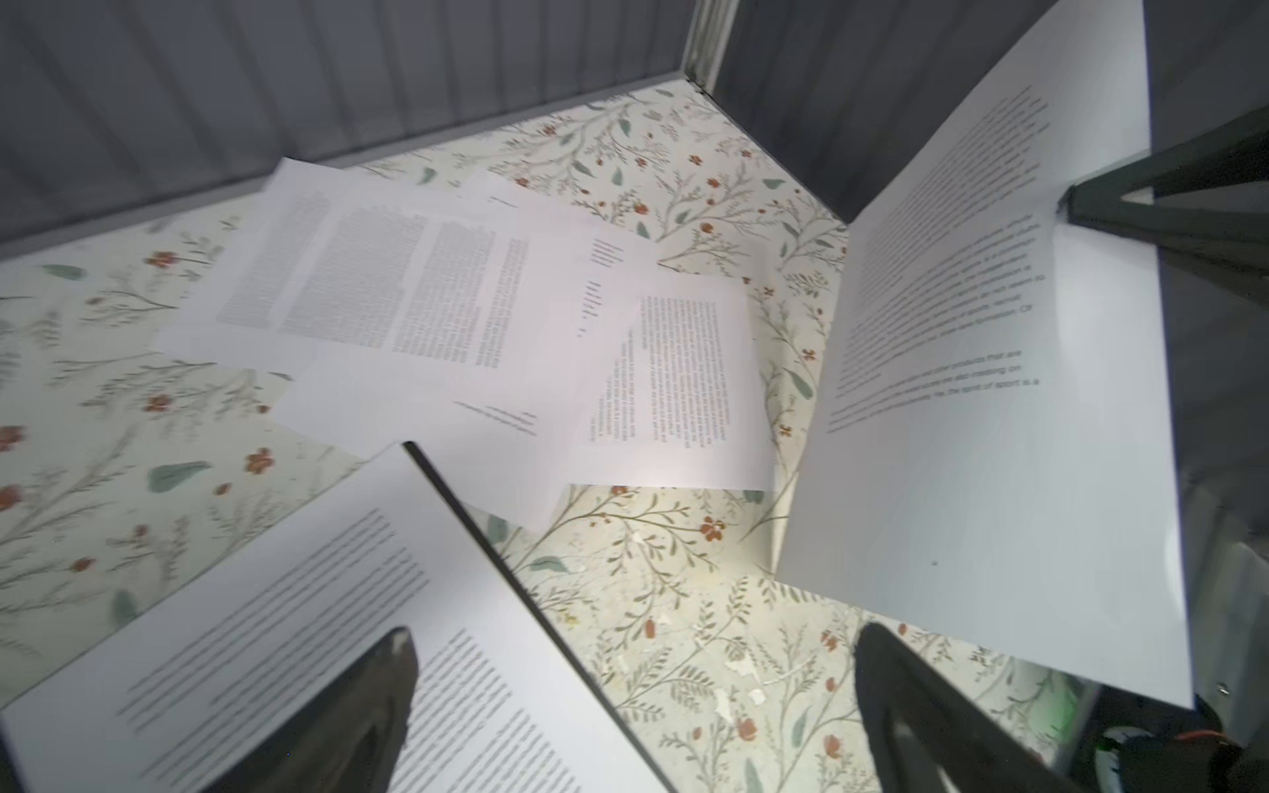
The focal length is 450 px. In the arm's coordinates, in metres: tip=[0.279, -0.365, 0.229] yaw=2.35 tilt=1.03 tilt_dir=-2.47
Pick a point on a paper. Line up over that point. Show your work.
Paper: at (985, 499)
Going straight down, the gripper lands at: (573, 680)
Error right in the picture ≈ 0.157 m
Error up in the picture ≈ 0.055 m
Picture right, in the arm's axes = (cos(yaw), sin(yaw)) = (cos(2.35), sin(2.35)) = (-0.703, 0.711)
Picture up, in the arm's axes = (-sin(yaw), cos(yaw)) = (-0.711, -0.703)
Move = error right × picture right + error up × picture up = 0.157 × (-0.703, 0.711) + 0.055 × (-0.711, -0.703) = (-0.149, 0.073) m
Target = tip + move = (0.279, -0.365) + (-0.149, 0.073) = (0.130, -0.292) m
Distance to move = √((-0.149)² + 0.073²) = 0.166 m
Already lined up (within 0.02 m)? 0.166 ≥ 0.02, so no
